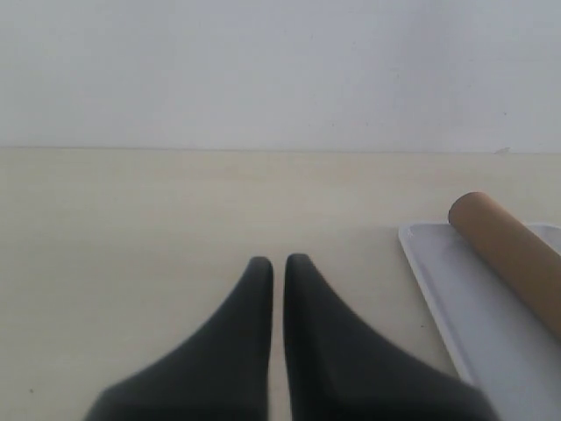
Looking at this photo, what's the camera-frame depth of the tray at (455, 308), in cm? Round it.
It's 38 cm away.
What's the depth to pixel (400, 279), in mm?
Roughly 419 mm.
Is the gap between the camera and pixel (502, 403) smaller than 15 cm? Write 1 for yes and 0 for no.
0
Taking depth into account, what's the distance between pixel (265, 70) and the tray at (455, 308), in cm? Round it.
Approximately 41 cm.
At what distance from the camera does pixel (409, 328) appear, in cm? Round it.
Somewhere near 36 cm.
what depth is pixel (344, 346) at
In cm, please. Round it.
I'd say 7 cm.
